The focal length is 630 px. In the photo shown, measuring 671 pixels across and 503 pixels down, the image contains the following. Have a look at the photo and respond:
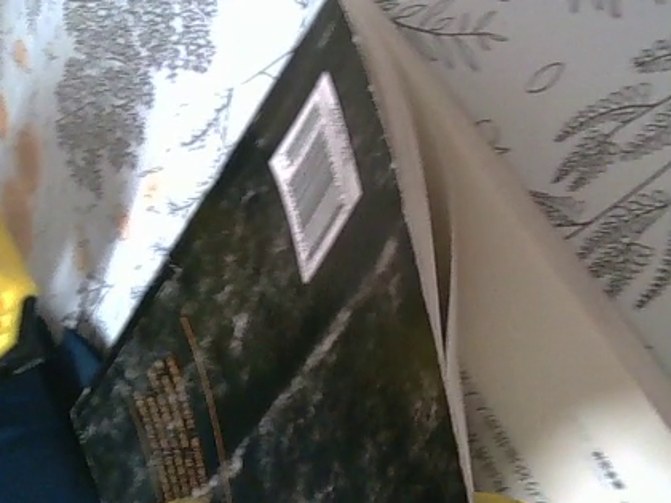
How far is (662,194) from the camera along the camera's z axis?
11.3 cm

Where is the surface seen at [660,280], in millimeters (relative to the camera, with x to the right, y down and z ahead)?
(60, 5, 115)

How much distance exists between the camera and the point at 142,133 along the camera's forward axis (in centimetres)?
23.4

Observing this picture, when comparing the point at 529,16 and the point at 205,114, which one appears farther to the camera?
the point at 205,114

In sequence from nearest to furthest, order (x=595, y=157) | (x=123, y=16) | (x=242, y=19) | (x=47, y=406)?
(x=595, y=157), (x=242, y=19), (x=123, y=16), (x=47, y=406)

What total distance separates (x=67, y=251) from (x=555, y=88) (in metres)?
0.242

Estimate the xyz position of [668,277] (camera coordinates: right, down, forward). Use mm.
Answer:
(61, 5, 114)

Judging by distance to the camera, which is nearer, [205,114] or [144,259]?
[205,114]

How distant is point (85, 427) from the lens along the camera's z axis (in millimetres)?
259

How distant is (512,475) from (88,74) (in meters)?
0.222

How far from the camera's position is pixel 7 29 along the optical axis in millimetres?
310

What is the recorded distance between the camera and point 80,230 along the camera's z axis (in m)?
0.281

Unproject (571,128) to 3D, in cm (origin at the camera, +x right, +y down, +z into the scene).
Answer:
(4.6, -2.4, 12.3)

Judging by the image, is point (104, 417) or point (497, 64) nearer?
point (497, 64)

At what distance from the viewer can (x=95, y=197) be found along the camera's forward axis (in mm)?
268

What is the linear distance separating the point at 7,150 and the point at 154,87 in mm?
155

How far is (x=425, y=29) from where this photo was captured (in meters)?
0.144

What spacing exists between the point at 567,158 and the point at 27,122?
10.70 inches

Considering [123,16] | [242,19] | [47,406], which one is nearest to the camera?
[242,19]

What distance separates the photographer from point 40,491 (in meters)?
0.248

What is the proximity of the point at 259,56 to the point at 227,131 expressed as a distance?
0.026m

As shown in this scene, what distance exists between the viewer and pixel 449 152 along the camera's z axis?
0.133m

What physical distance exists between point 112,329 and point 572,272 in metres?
0.210
